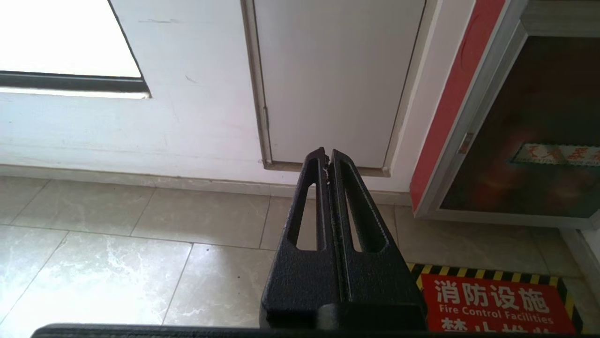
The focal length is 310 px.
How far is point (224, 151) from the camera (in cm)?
133.2
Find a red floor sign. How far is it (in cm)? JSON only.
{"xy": [484, 305], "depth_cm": 113.1}
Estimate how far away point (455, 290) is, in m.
1.175
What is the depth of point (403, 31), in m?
0.930
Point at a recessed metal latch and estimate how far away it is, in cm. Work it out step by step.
Pixel: (467, 139)
Edges: (461, 153), (470, 132)
Size in the image = √((470 - 461)² + (153 - 132)²) = 23 px
Actual size ≈ 7.4 cm
Depth = focal length × actual size / size in the image = 310 × 7.4 / 23 = 99.7 cm
